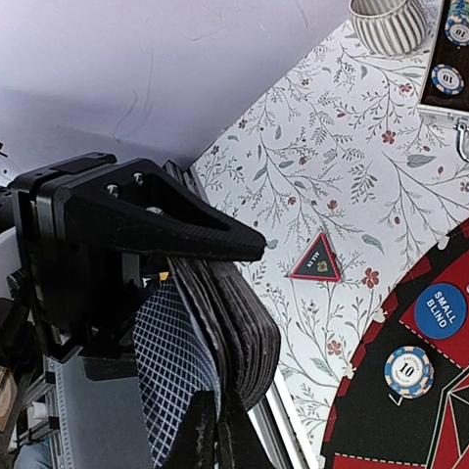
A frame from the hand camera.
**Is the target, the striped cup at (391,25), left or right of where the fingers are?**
right

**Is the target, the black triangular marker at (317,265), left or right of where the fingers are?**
right

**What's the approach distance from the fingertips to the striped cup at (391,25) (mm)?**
311 mm

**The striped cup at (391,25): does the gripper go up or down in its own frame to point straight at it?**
up

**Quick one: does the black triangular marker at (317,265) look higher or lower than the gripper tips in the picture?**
higher

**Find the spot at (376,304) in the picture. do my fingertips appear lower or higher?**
lower

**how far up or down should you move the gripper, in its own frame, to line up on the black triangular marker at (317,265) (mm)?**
94 mm down

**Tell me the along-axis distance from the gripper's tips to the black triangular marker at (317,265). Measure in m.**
0.235 m

